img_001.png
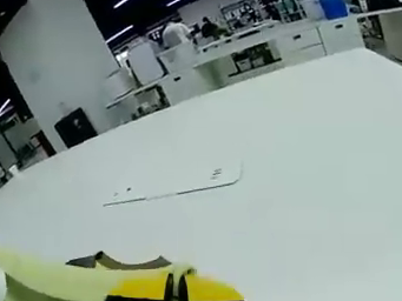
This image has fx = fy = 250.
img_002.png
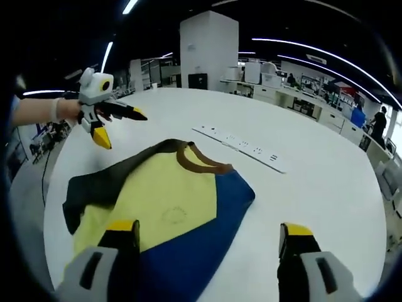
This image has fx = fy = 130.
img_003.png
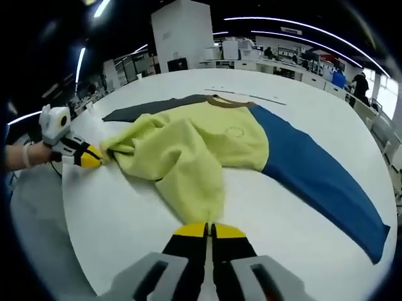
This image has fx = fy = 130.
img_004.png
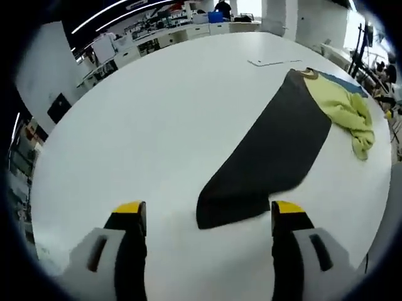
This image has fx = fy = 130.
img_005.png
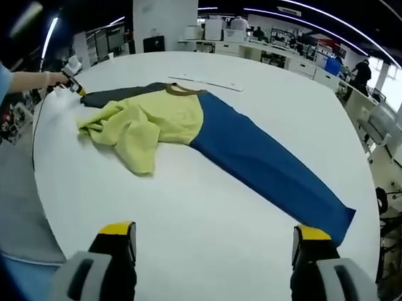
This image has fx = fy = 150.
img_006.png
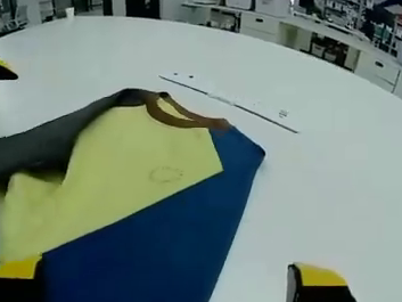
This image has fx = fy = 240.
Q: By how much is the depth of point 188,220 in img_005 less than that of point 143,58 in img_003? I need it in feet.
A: 12.3 ft.
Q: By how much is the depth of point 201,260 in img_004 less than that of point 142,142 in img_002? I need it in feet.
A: 0.8 ft.
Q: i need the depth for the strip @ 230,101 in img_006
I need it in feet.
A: 1.3 ft.
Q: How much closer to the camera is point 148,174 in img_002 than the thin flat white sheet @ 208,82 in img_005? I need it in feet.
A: 0.8 ft.
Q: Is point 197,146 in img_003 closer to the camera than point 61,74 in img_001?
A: Yep.
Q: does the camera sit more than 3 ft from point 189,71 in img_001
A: Yep.
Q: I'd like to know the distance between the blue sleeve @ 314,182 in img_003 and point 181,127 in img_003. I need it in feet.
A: 0.6 ft.
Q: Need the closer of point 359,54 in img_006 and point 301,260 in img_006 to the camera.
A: Point 301,260 in img_006.
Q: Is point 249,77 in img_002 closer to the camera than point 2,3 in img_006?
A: Yep.
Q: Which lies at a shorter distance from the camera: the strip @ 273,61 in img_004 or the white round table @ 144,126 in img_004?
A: The white round table.
